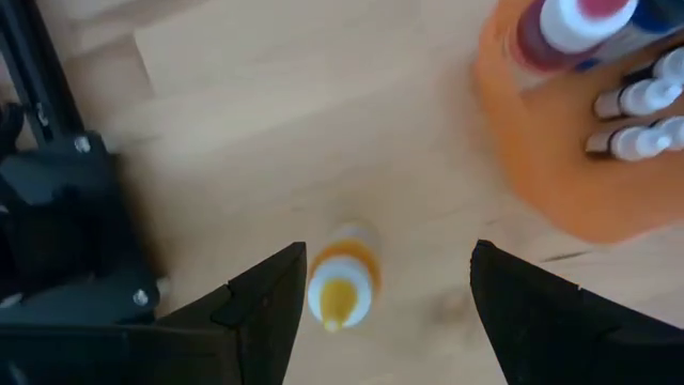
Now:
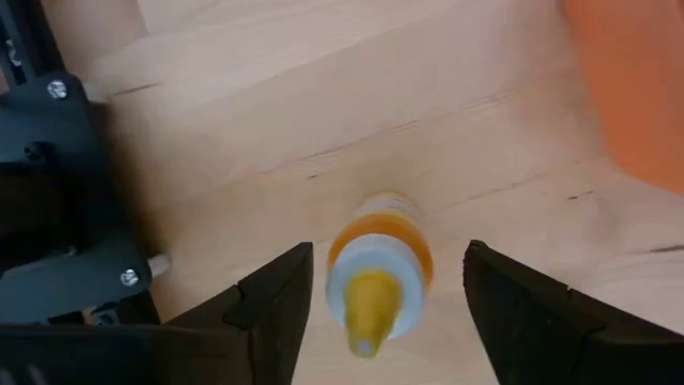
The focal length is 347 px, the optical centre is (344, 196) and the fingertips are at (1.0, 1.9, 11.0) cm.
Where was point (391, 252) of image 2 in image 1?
[350, 269]
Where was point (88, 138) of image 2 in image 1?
[109, 185]
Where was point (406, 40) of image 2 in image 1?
[365, 104]
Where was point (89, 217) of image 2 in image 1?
[108, 250]
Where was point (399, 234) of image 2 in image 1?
[358, 255]
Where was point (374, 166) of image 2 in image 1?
[344, 200]
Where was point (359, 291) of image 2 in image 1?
[329, 295]
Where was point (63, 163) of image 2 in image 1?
[84, 205]
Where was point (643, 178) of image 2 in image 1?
[534, 207]
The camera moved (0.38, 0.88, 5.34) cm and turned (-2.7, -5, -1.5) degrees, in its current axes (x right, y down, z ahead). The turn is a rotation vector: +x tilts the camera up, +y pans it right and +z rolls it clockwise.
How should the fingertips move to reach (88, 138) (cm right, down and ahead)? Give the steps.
In image 1: (109, 185)
Lens distortion: small
With the camera's turn undone = (109, 185) rotated by (2.7, 5, 1.5) degrees = (151, 164)
Disparity in x = 151 - 88 = 63 px
Pixels from centre = 151 - 344 = -193 px
Depth = (focal length * move right - pixels from centre * move ahead) / disparity = (347 * 0.38 - (-193) * 5.34) / 63 = (131.86 - (-1030.62)) / 63 = 1162.48 / 63 = 18.5 cm
Right of the camera ~ -13.9 cm
Down from the camera ~ -3.1 cm
From the fingertips = (right, down, depth) - fingertips = (-13.9, -3.1, 18.5) - (1.0, 1.9, 11.0) = (-14.9, -5.0, 7.5) cm
If I closed now, would that point be between the fingertips? no
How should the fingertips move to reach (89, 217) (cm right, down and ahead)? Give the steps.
In image 1: (108, 250)
Lens distortion: small
With the camera's turn undone = (108, 250) rotated by (2.7, 5, 1.5) degrees = (150, 226)
Disparity in x = 150 - 89 = 61 px
Pixels from centre = 150 - 344 = -194 px
Depth = (focal length * move right - pixels from centre * move ahead) / disparity = (347 * 0.38 - (-194) * 5.34) / 61 = (131.86 - (-1035.96)) / 61 = 1167.82 / 61 = 19.1 cm
Right of the camera ~ -14.2 cm
Down from the camera ~ 1.2 cm
From the fingertips = (right, down, depth) - fingertips = (-14.2, 1.2, 19.1) - (1.0, 1.9, 11.0) = (-15.2, -0.7, 8.1) cm
If I closed now, would that point be between the fingertips? no
